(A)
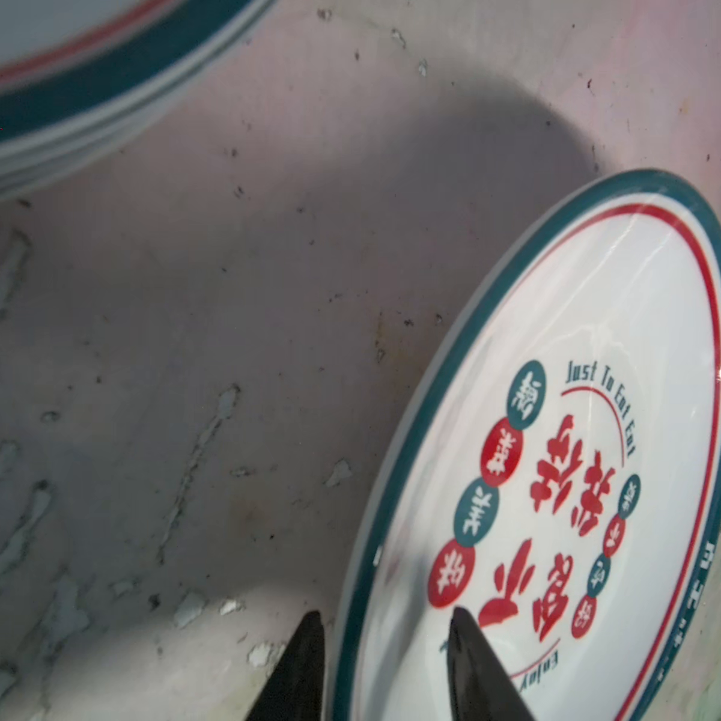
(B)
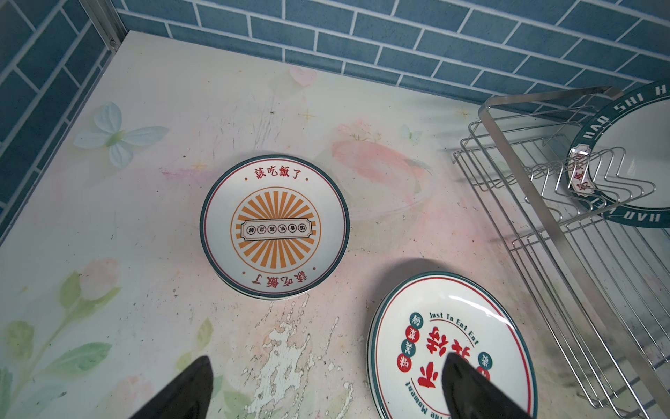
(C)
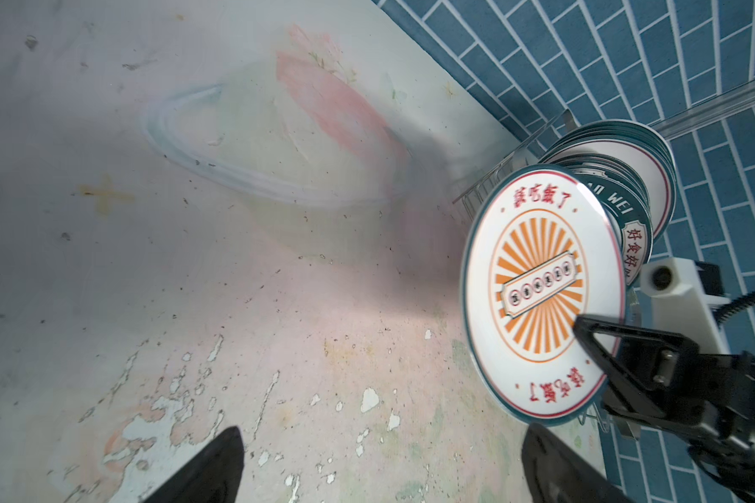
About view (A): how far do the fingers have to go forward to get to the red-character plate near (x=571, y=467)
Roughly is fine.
6 centimetres

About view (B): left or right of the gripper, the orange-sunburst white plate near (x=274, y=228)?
left

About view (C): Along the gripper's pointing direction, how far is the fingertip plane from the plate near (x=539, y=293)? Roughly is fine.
13 centimetres

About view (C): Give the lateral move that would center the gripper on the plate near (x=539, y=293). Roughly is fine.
right 13 centimetres

